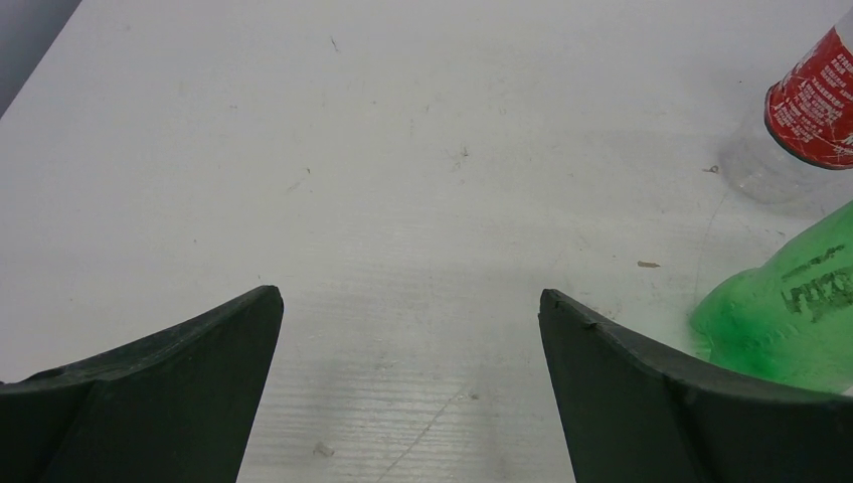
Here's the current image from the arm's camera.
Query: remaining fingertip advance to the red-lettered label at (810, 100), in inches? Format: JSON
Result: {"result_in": 4.4}
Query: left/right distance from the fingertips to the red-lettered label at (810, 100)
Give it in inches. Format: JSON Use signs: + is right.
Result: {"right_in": 7.7}
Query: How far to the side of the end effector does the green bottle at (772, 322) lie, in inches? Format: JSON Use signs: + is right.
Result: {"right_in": 5.6}
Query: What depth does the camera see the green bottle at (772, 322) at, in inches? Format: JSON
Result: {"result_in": 6.7}
